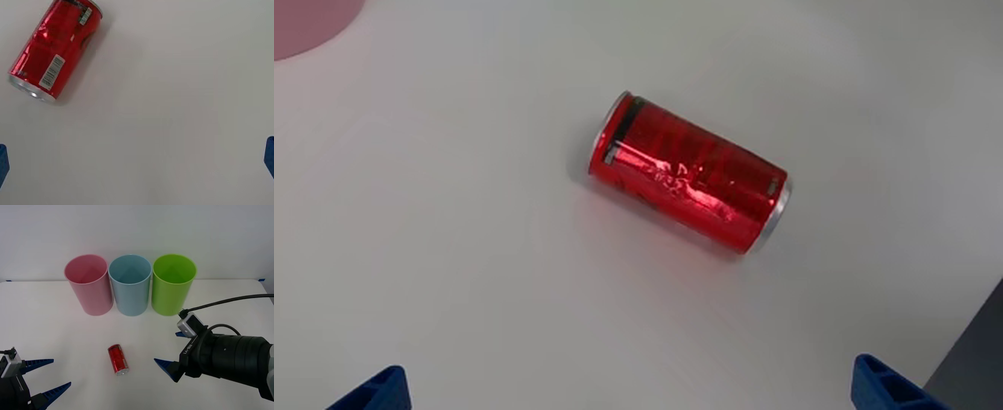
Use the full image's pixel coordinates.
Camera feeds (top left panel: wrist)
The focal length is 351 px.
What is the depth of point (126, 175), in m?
0.318
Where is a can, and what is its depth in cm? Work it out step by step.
Pixel: (55, 44)
Opposite edges: (33, 31), (79, 59)
Apparent size = √((79 - 33)² + (59 - 31)²) = 54 px
Physical size ≈ 5.2 cm
Distance from the camera = focal length · physical size / apparent size = 351 · 5.2 / 54 = 33.8 cm
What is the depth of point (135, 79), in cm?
35.4
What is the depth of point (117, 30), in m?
0.379
